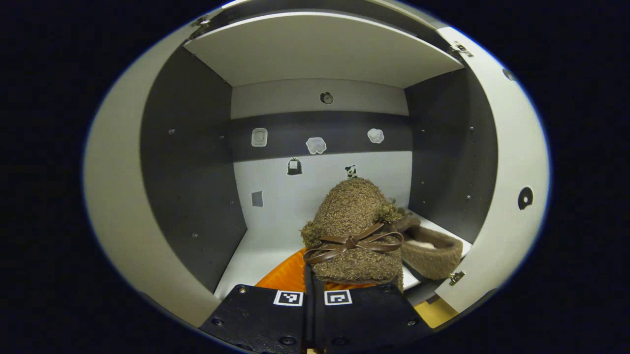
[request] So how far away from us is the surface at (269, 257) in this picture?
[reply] I'd estimate 0.269 metres.
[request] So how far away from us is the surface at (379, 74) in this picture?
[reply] I'd estimate 0.274 metres.
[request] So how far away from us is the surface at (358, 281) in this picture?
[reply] I'd estimate 0.089 metres.
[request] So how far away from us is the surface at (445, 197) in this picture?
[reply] I'd estimate 0.269 metres.
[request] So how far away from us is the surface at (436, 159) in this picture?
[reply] I'd estimate 0.290 metres.
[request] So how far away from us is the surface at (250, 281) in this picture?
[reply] I'd estimate 0.197 metres.
